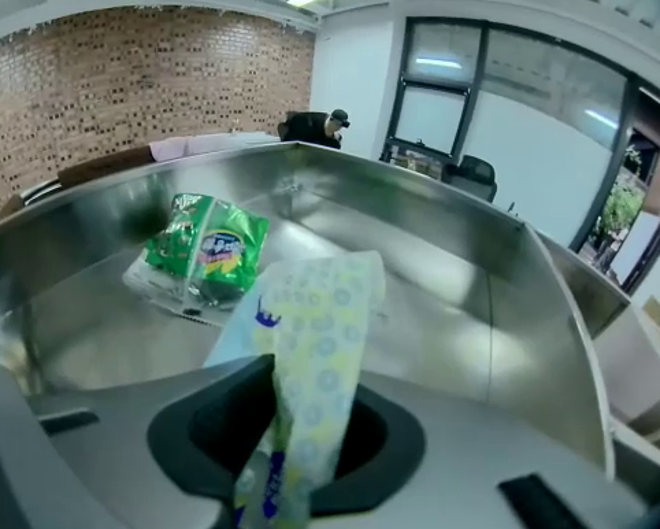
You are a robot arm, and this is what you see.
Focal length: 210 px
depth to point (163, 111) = 1.61m
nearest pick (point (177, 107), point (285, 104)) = point (177, 107)
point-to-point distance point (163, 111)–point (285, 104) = 1.78m
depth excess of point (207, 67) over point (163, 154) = 1.28m
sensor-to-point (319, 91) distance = 2.58m
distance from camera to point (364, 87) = 2.16m
